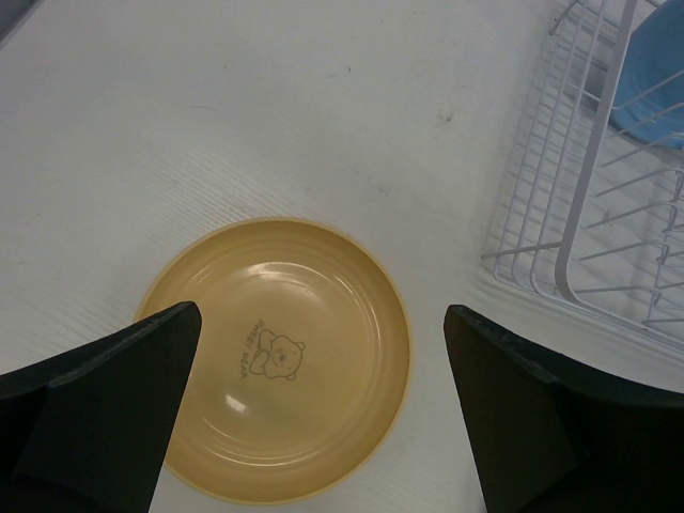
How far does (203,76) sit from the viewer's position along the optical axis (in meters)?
0.309

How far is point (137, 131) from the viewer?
0.295 m

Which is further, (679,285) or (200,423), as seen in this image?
(679,285)

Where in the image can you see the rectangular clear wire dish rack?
[599, 203]

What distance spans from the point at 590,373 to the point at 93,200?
30.6cm

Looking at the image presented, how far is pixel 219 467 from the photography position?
29.1 cm

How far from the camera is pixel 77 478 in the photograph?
0.081 m

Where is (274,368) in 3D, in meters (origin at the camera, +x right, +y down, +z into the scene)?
(-0.047, 0.078, 0.309)

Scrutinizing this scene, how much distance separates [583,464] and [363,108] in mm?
317

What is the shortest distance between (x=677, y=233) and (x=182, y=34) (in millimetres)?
495

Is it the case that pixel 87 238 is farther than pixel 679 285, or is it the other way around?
pixel 679 285

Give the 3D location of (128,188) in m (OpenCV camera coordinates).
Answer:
(-0.147, -0.052, 0.292)

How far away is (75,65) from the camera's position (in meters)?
0.287

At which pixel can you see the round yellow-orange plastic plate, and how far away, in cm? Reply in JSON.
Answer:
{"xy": [280, 358], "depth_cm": 31.0}

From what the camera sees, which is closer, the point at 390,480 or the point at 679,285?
the point at 390,480

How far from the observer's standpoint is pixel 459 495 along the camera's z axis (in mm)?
346

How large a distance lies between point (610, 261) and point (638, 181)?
0.081 meters

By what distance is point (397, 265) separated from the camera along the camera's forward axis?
342mm

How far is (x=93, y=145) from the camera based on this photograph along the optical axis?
288mm
